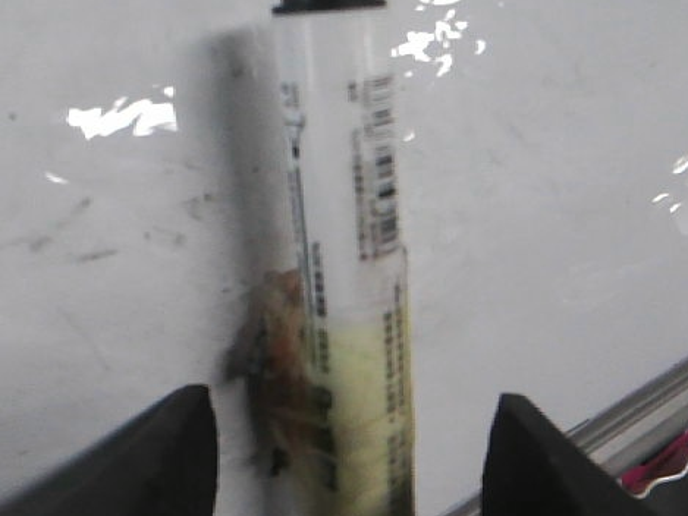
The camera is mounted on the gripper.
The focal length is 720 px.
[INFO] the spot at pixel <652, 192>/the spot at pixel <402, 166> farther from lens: the spot at pixel <652, 192>
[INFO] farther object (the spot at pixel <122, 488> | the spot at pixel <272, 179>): the spot at pixel <272, 179>
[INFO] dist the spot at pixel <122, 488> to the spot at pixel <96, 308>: 4 cm
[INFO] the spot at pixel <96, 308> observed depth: 11 cm
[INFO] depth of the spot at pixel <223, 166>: 12 cm
